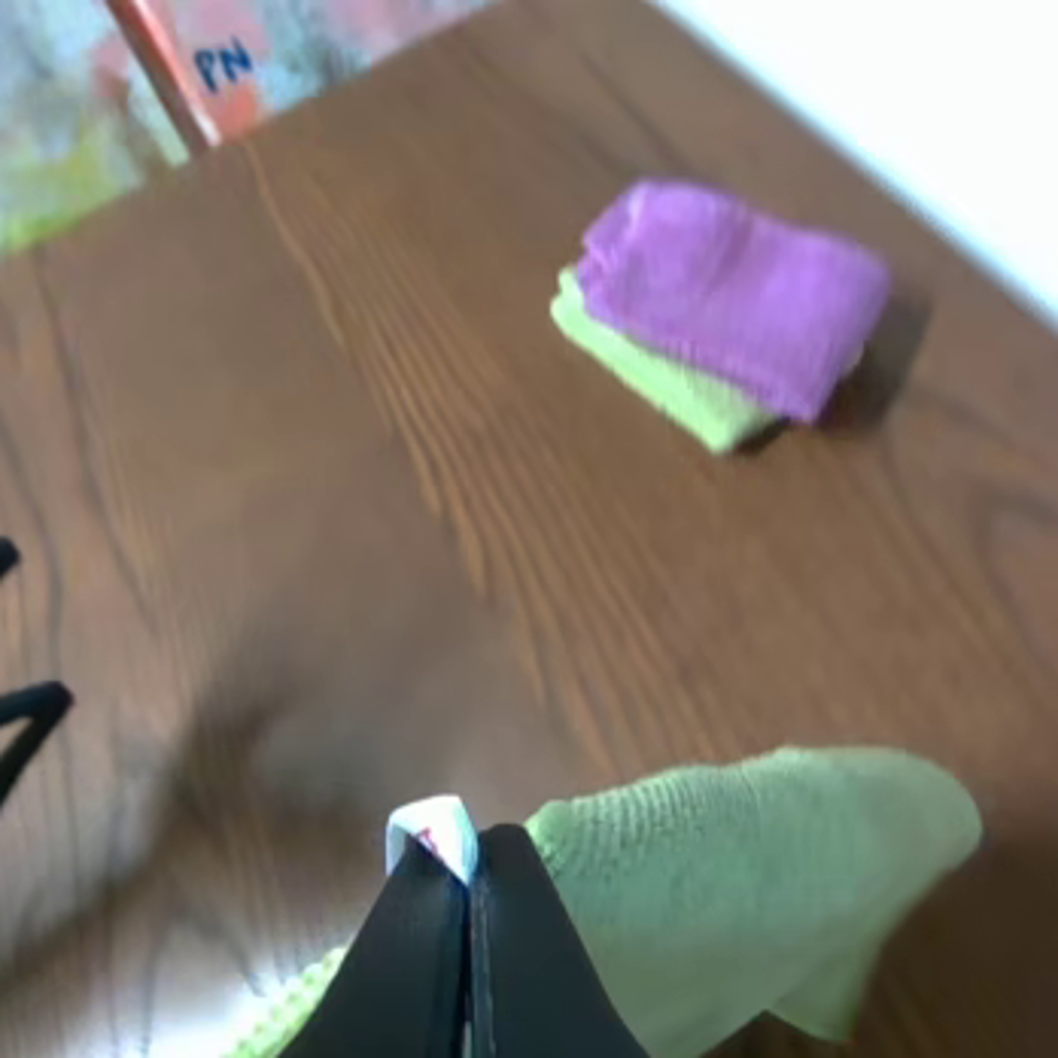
If the gripper is at the image centre, which way, right or left, must it move in the image to reach the cloth at pixel 688,393?
right

If every pixel's x were replaced by width minus x, which side would the cloth at pixel 688,393 land on, left or right?
left

